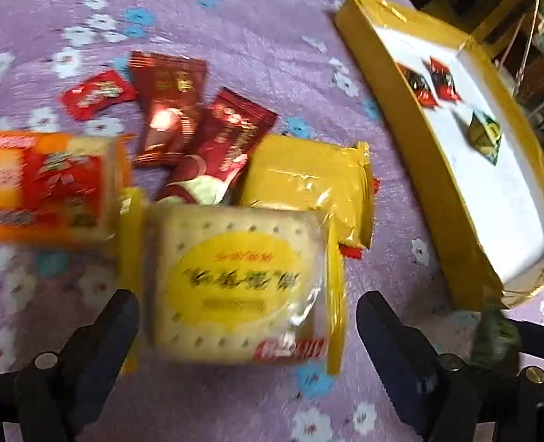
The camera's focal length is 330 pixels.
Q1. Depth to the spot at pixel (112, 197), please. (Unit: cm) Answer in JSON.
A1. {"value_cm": 13.5}

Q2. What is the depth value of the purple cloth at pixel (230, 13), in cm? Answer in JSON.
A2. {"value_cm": 24.2}

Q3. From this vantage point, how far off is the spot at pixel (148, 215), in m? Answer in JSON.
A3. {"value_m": 0.139}

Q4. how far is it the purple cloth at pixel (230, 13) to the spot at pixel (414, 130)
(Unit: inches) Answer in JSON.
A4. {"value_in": 7.2}

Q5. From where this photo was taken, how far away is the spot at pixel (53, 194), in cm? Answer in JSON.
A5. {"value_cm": 11.3}

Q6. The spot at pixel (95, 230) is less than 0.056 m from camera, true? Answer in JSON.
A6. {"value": false}

